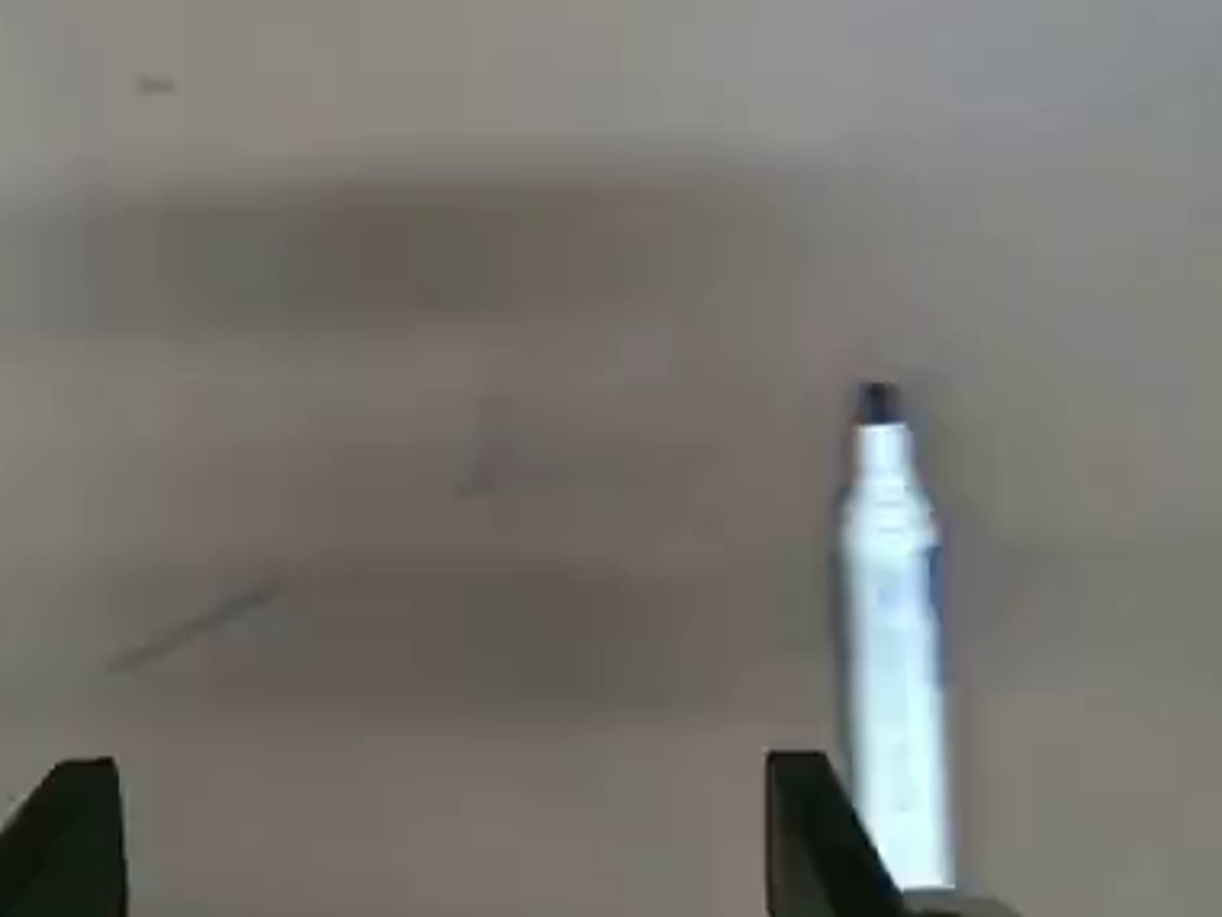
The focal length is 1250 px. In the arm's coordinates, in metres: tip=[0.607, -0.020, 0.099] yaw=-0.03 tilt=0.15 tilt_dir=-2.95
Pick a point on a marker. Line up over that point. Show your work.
Marker: at (892, 593)
Going straight down, the gripper lands at: (549, 540)
Error right in the image ≈ 0.066 m
Error up in the image ≈ -0.006 m
Image right, in the arm's axes = (cos(yaw), sin(yaw)) = (cos(-0.03), sin(-0.03)) = (1.000, -0.030)
Image up, in the arm's axes = (-sin(yaw), cos(yaw)) = (0.030, 1.000)
Move = error right · image right + error up · image up = 0.066 · (1.000, -0.030) + (-0.006) · (0.030, 1.000) = (0.066, -0.008) m
Goal = tip + move = (0.607, -0.020) + (0.066, -0.008) = (0.673, -0.028) m
Distance to move = √(0.066² + (-0.008)²) = 0.066 m
Lined up before moving (within 0.02 m)? 0.066 ≥ 0.02, so no
